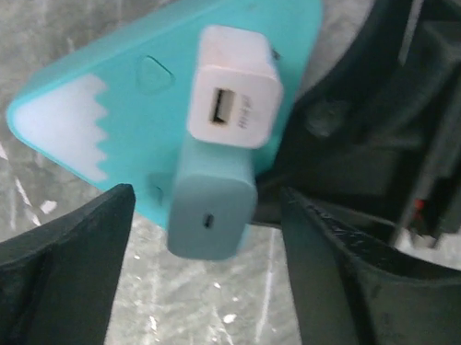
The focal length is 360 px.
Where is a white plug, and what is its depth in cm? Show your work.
Location: (236, 97)
Opposite edges: (193, 80), (282, 95)
Apparent size = sqrt((282 - 193)**2 + (95 - 80)**2) = 90 px
True size ~ 2.6 cm
Distance from the camera = focal length * true size / apparent size = 360 * 2.6 / 90 = 10.4 cm
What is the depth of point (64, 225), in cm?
9.7
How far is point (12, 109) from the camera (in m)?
0.145
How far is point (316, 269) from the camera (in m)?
0.095
